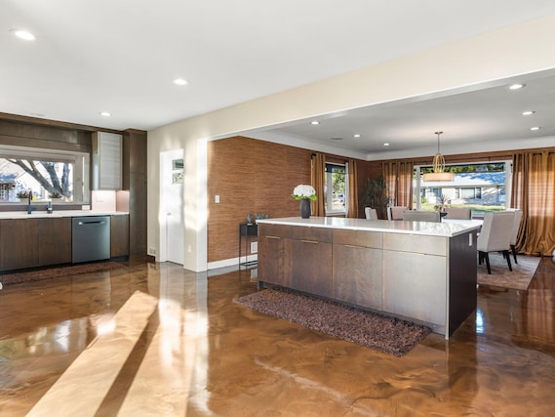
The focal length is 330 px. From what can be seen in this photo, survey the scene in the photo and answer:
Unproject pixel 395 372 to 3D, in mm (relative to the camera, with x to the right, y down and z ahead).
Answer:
(806, 1117, 2249)

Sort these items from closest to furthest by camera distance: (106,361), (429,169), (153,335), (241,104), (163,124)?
1. (106,361)
2. (153,335)
3. (241,104)
4. (163,124)
5. (429,169)

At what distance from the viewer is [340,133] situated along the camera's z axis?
6.61 metres

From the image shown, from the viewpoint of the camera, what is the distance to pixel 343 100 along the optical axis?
342cm

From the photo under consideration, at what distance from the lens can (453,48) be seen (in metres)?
2.72

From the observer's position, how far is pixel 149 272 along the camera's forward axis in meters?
5.34

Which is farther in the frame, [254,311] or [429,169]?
[429,169]

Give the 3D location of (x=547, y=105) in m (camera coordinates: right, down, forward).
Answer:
(3.76, -1.42, 4.51)

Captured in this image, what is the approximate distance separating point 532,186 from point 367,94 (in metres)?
5.85

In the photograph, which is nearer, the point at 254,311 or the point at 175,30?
the point at 175,30

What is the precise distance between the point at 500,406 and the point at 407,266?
1301 mm

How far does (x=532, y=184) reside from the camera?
6.90 m

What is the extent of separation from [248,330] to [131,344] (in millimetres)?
956

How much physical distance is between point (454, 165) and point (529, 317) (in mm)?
5590

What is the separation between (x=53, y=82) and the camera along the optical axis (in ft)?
12.6

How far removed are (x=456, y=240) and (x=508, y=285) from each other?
2.33m

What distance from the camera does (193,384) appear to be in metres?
2.14

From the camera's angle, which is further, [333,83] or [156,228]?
[156,228]

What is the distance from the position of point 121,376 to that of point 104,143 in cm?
518

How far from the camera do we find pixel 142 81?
3.74 metres

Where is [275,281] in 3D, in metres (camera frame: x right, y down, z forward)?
(-0.02, 0.91, 4.16)

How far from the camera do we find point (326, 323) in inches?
122

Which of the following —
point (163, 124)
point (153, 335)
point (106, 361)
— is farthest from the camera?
point (163, 124)
